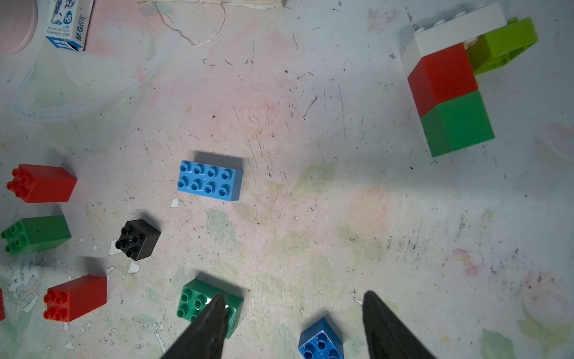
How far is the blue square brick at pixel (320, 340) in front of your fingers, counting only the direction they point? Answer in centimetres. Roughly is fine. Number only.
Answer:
5
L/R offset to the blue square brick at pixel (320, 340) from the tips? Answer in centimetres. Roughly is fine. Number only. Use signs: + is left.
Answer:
-3
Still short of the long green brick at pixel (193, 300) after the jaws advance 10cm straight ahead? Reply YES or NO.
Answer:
NO
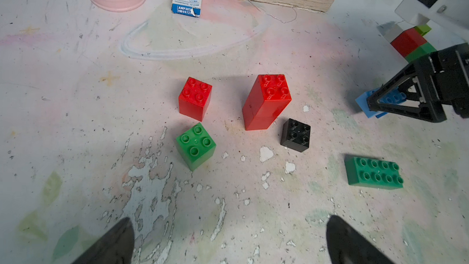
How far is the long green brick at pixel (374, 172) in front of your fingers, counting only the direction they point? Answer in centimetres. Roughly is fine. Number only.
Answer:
13
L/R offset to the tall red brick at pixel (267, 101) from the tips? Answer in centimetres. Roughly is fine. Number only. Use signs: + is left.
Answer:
-4
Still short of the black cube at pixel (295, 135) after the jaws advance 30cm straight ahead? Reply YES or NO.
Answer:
NO
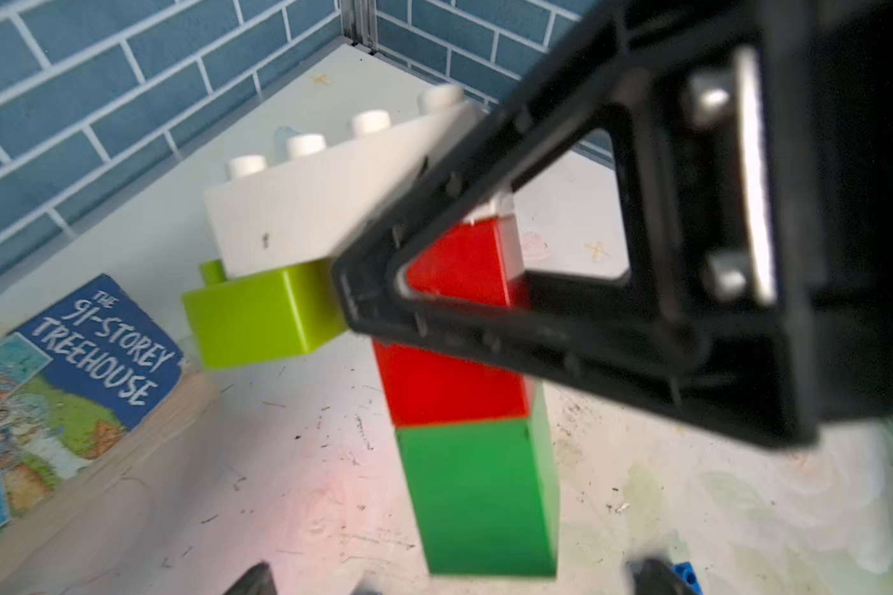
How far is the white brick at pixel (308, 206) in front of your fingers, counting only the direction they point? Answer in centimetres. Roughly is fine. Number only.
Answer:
4
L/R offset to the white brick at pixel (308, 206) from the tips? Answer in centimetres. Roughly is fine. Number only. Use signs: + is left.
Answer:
3
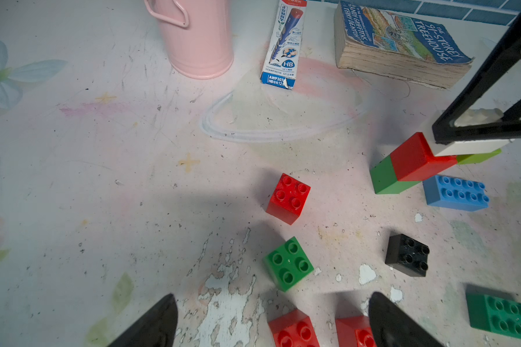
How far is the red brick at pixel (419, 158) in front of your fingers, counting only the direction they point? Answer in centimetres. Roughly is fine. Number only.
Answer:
11
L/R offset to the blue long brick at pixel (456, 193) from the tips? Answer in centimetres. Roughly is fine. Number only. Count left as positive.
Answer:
-22
